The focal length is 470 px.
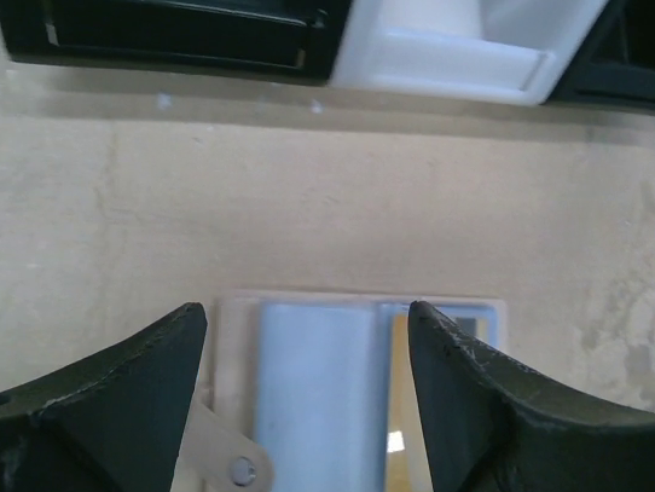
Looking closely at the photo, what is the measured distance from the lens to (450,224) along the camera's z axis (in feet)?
0.835

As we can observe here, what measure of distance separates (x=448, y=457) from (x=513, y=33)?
0.233 meters

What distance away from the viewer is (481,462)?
0.081 metres

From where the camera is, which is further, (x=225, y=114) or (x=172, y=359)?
(x=225, y=114)

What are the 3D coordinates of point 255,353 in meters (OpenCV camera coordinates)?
(-0.032, 0.048, 0.212)

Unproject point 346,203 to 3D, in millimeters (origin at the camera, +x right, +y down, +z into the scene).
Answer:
(9, -21, 233)

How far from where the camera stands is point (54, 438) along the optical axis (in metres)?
0.066

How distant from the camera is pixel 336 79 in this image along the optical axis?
0.200 meters

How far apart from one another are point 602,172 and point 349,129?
179 mm

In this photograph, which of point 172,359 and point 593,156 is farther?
point 593,156

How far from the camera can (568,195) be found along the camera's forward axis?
28.8cm

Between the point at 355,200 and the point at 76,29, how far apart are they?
136 mm

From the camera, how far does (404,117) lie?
248 millimetres

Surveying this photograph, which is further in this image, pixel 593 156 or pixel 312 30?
pixel 593 156

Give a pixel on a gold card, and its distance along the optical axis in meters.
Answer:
[406,417], 0.225 meters

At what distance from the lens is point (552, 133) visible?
0.287 metres

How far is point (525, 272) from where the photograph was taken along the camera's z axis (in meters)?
0.272
